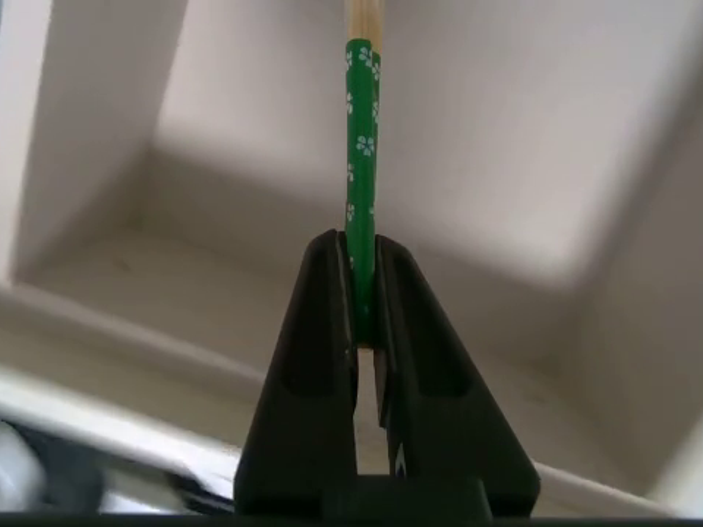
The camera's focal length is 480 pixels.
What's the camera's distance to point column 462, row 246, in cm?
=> It's roughly 34.9 centimetres from the lens.
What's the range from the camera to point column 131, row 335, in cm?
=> Its depth is about 21.1 centimetres.
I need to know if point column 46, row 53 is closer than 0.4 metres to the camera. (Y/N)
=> Y.
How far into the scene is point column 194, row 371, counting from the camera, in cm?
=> Roughly 21.1 centimetres.
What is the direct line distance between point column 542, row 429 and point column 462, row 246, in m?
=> I get 0.131 metres.
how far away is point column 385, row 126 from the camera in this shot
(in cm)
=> Looks like 32.9 centimetres.
